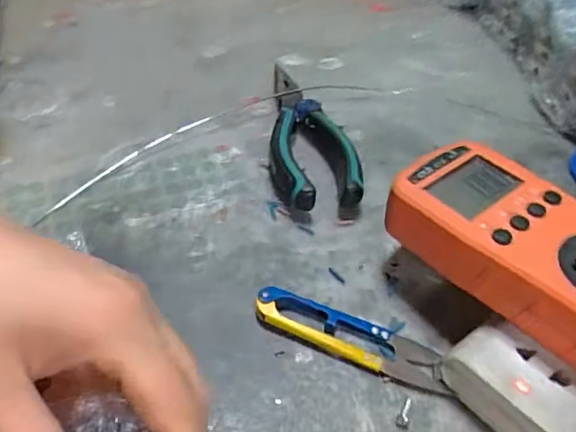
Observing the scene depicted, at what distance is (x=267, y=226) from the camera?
0.314m

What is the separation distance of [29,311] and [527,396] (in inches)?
7.60

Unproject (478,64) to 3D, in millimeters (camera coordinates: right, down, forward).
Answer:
(163, -129, 455)

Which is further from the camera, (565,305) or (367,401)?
(367,401)

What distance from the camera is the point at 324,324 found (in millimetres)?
264

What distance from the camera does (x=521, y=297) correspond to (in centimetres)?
22.9

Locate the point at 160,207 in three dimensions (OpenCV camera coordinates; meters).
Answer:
(-0.076, -0.005, 0.318)

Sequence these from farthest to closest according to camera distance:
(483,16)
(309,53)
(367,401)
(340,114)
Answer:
1. (483,16)
2. (309,53)
3. (340,114)
4. (367,401)

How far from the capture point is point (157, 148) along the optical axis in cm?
35.5

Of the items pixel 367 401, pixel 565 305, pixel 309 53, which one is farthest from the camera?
pixel 309 53

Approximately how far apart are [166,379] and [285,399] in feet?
0.269

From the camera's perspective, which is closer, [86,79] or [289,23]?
[86,79]

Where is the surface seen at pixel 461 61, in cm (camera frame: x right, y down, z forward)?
(14.9, -13.2, 45.5)

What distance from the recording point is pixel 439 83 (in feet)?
1.411

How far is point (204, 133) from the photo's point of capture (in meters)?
0.370

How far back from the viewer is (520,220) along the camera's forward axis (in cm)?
24.2

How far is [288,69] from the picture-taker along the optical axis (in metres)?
0.432

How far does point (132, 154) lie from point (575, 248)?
25.9 centimetres

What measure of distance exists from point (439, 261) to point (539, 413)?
0.075 metres

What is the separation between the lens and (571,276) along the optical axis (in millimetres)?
222

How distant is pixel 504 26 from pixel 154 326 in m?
0.441

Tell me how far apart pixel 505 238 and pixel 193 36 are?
337 millimetres

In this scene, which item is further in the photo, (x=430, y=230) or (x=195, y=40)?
(x=195, y=40)
